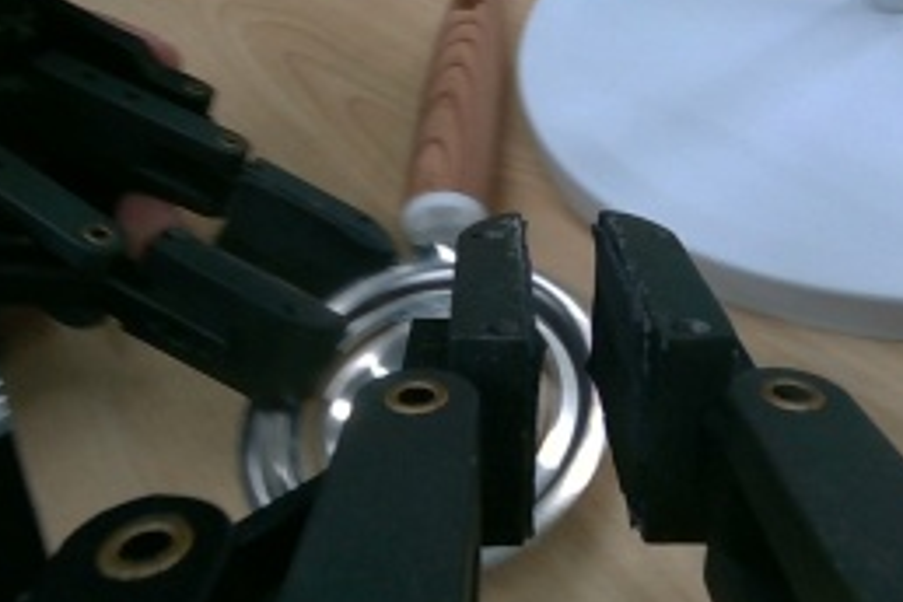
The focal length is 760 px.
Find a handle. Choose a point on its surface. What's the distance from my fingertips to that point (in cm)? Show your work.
Where the fingertips would meet: at (576, 299), depth ≈ 11.2 cm
Handle: at (460, 127), depth ≈ 19.5 cm
Forward = object depth − fingertip depth = 19.5 − 11.2 = 8.3 cm
Right of the fingertips ≈ -2.3 cm
Down from the fingertips ≈ -3.9 cm
Total distance = √(forward² + right² + down²) = √(8.3² + (-2.3)² + (-3.9)²) = 9.5 cm
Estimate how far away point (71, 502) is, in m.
0.167
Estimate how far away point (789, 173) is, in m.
0.167
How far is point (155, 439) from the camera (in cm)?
17.3
